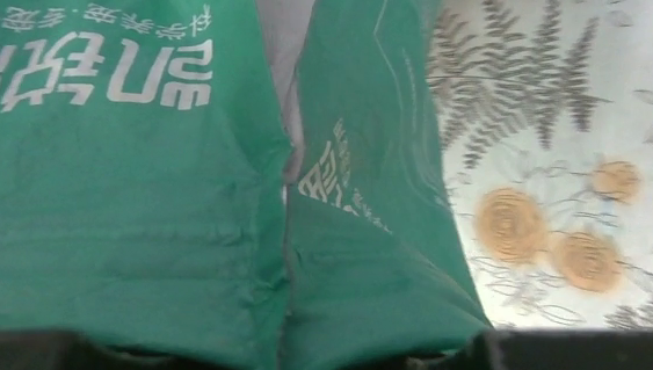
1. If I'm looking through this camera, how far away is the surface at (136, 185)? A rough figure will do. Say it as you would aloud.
Three inches
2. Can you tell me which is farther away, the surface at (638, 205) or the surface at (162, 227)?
The surface at (638, 205)
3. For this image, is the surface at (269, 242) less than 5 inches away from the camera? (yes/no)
Yes
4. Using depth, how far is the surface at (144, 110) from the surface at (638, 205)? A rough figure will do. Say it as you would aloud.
Eight inches
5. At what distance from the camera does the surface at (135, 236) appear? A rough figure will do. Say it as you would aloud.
Three inches
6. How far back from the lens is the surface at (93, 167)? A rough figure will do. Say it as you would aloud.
Three inches
